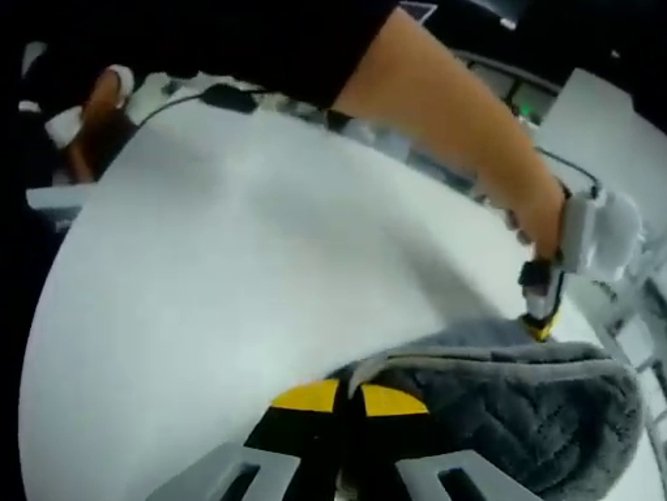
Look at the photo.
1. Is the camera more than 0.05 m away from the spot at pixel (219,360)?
yes
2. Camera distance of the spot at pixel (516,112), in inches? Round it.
110 in
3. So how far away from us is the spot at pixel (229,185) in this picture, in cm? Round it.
22 cm
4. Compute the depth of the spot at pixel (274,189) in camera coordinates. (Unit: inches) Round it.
10 in
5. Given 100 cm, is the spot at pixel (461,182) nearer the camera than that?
no
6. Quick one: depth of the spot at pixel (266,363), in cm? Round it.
12 cm
